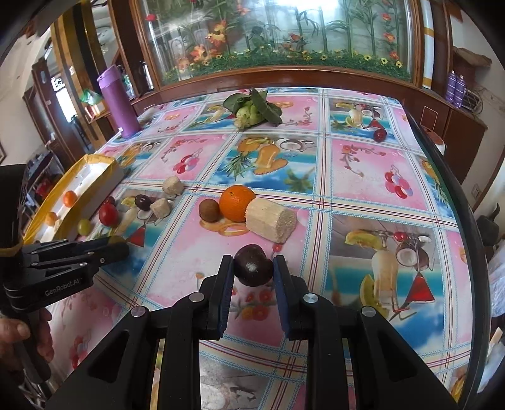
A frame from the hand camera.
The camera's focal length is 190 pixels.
**Question:** Is the dark purple fruit at pixel 252,271 more than 6 centimetres in width? (Y/N)
**Answer:** N

